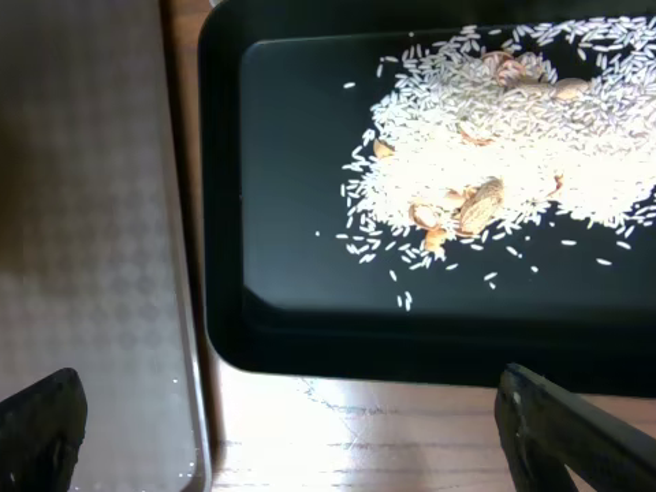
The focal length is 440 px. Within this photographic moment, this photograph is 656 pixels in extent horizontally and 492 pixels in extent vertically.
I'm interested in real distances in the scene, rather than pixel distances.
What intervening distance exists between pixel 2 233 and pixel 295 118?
20.5 cm

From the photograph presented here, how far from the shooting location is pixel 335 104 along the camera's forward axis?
24.2 centimetres

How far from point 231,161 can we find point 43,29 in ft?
0.468

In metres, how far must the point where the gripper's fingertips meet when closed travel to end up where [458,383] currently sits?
0.147

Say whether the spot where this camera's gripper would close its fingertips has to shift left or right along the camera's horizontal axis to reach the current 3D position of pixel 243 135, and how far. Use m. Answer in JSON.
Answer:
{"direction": "left", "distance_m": 0.038}

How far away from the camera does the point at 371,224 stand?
250 millimetres

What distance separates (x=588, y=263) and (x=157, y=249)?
23.9 centimetres

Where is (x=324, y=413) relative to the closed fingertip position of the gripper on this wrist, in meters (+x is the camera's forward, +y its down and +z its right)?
(0.177, 0.067, 0.008)

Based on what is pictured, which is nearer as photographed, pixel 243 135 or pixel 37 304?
pixel 243 135

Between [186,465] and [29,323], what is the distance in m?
0.140

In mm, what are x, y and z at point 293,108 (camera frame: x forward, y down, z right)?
(244, -76, -20)

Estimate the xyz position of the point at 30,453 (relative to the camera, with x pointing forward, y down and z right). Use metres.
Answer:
(0.074, 0.037, -0.053)

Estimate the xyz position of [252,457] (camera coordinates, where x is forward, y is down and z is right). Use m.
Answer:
(0.278, 0.134, -0.049)

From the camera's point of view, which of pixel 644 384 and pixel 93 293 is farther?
pixel 93 293

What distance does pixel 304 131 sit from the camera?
0.246 meters

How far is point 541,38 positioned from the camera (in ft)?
0.758

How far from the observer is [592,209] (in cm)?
24.1

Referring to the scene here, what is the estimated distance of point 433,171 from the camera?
0.242 m

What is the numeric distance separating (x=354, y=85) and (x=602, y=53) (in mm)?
120

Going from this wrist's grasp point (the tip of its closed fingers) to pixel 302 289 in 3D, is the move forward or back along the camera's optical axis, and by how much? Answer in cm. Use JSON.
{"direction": "forward", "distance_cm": 16.4}

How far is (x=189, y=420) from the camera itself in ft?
0.904

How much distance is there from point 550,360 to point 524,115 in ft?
0.424

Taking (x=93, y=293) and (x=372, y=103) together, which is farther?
(x=93, y=293)

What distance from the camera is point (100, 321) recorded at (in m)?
0.270

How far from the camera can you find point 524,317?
252mm
